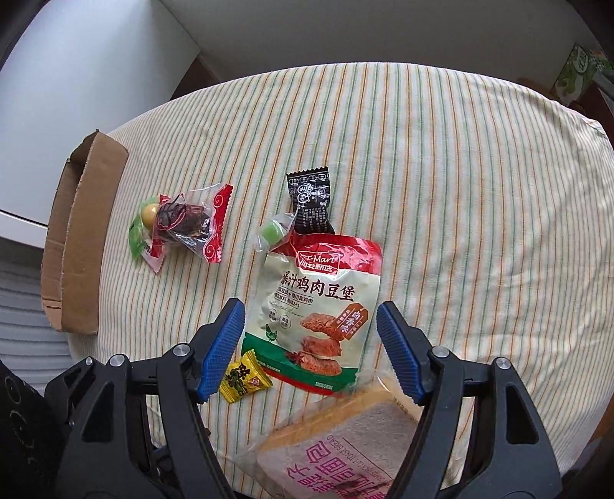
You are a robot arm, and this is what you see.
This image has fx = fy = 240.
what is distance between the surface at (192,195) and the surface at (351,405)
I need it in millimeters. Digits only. 164
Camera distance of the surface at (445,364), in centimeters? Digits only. 6.4
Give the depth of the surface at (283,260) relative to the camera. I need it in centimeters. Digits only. 14.6
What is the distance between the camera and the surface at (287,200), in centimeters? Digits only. 16.0
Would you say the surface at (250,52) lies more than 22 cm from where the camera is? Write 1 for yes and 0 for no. 1
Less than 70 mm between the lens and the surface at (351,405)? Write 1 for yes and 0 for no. 0
